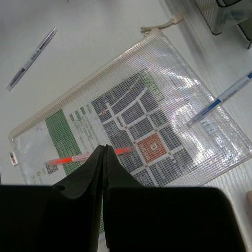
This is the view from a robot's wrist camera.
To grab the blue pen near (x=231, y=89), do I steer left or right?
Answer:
Right.
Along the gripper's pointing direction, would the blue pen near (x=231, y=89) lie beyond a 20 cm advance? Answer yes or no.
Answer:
No.
